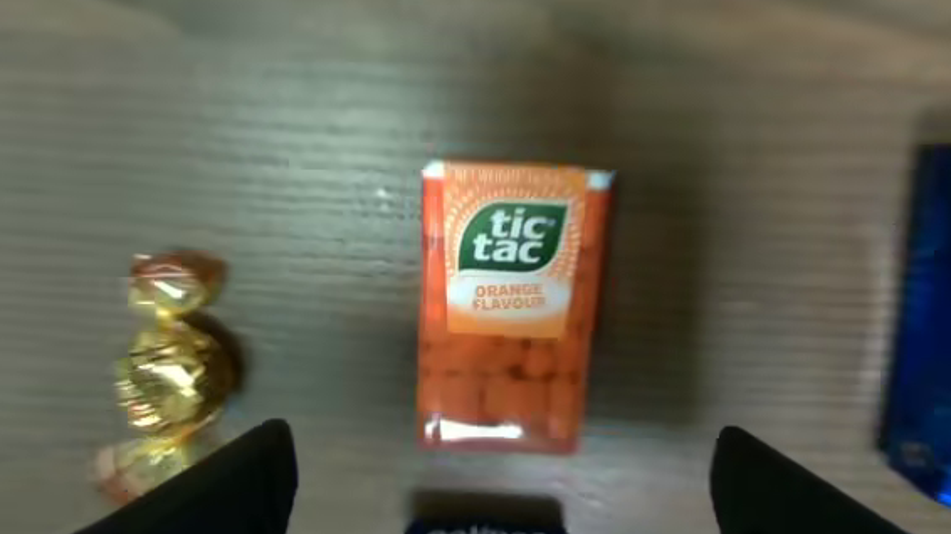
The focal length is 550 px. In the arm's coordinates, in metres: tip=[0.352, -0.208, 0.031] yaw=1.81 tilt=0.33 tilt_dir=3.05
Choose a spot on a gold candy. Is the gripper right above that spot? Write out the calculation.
Gold candy: pixel (177, 365)
Where the gripper would land: (488, 405)
Gap right in the picture ≈ -0.072 m
Gap up in the picture ≈ 0.006 m
Picture right, in the arm's axes = (cos(yaw), sin(yaw)) = (cos(1.81), sin(1.81)) = (-0.237, 0.972)
Picture up, in the arm's axes = (-sin(yaw), cos(yaw)) = (-0.972, -0.237)
Move = gap right × picture right + gap up × picture up = -0.072 × (-0.237, 0.972) + 0.006 × (-0.972, -0.237) = (0.011, -0.071) m
Target = tip + move = (0.352, -0.208) + (0.011, -0.071) = (0.363, -0.279) m
Length of the move = √(0.011² + (-0.071)²) = 0.072 m
Lined up (within 0.02 m)? 0.072 ≥ 0.02, so no
